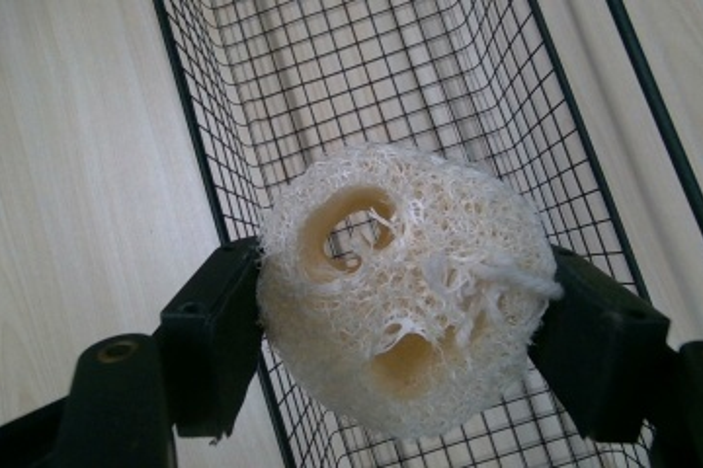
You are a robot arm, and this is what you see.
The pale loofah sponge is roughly 5.7 centimetres across.
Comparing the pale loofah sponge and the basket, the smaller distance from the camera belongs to the pale loofah sponge.
